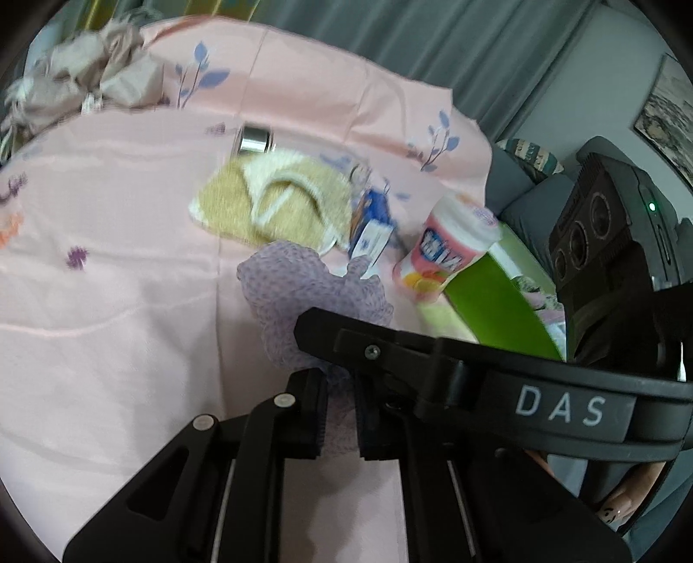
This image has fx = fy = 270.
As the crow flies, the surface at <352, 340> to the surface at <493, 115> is 1546 mm.
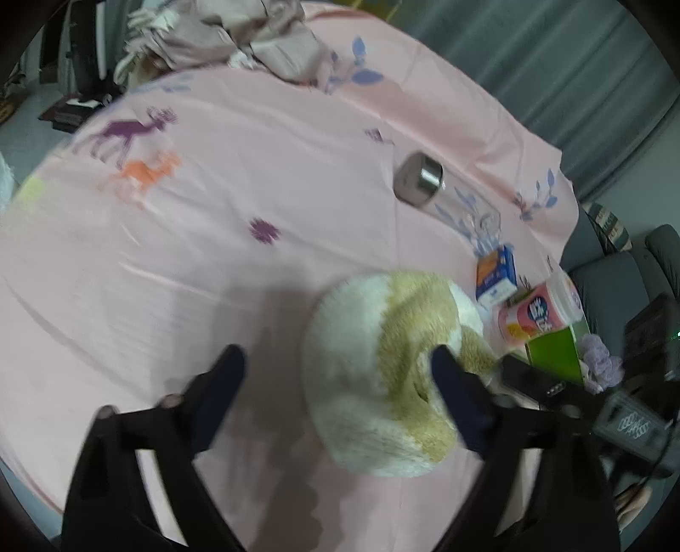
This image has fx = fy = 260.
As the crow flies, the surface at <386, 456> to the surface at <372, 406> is 33 mm.
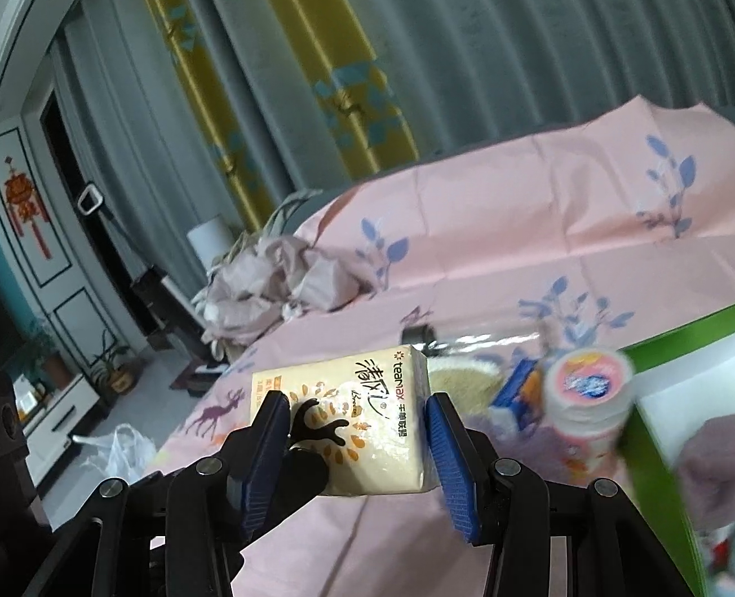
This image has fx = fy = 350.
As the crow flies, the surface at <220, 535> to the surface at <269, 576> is 268 mm.
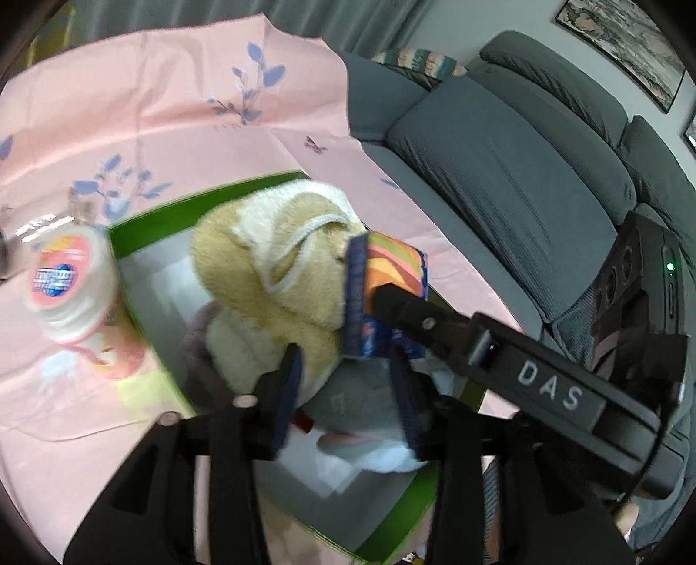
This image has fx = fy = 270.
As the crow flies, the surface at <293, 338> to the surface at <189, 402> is 105 mm.
